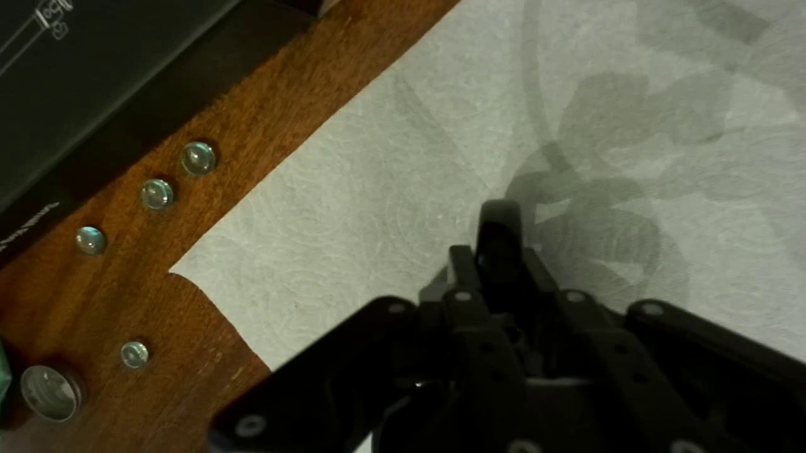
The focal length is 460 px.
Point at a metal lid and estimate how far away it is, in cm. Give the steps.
Pixel: (51, 394)
Endpoints: (21, 378), (78, 408)
Span in the image = sqrt((78 - 21)^2 + (408 - 378)^2) = 64 px
True span ≈ 4.3 cm
Distance from the camera = focal length * true span / span in the image = 460 * 4.3 / 64 = 30.9 cm
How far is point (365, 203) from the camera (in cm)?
24.4
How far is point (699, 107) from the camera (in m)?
0.203
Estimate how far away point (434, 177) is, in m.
0.233
